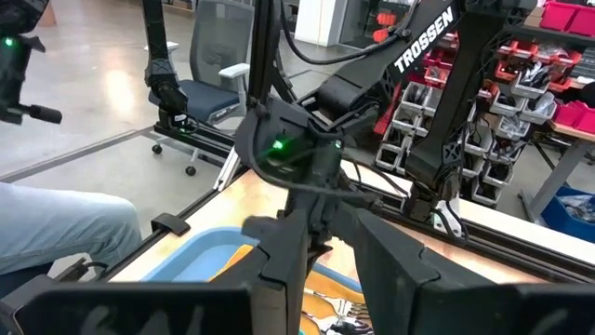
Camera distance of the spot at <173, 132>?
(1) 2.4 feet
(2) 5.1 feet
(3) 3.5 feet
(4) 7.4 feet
(1) 2.4 feet

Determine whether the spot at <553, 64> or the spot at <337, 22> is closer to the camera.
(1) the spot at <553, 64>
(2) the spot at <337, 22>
(1) the spot at <553, 64>

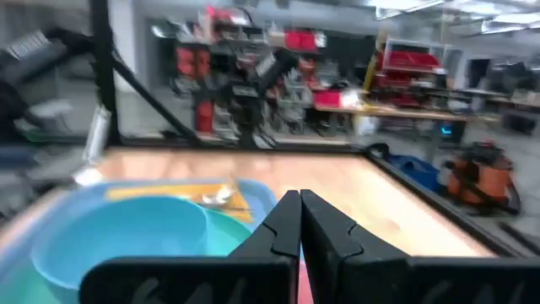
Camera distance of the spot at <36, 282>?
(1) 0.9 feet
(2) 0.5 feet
(1) 0.9 feet

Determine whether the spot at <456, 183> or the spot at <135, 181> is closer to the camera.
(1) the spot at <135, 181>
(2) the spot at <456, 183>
(1) the spot at <135, 181>

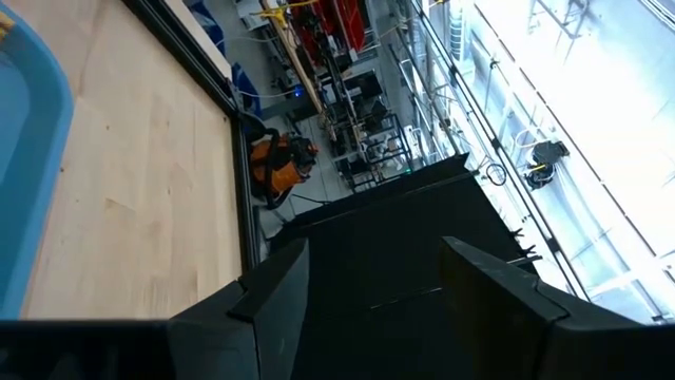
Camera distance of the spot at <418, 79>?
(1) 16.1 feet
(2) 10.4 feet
(1) 16.1 feet

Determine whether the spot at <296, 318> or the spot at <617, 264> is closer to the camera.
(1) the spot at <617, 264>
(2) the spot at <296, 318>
(2) the spot at <296, 318>

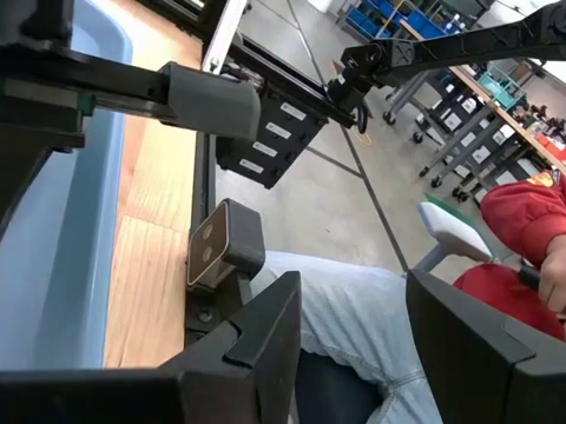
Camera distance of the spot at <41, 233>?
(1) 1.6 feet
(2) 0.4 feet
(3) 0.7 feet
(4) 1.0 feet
(3) 0.7 feet

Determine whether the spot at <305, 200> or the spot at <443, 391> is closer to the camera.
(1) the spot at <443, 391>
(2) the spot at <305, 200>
(1) the spot at <443, 391>

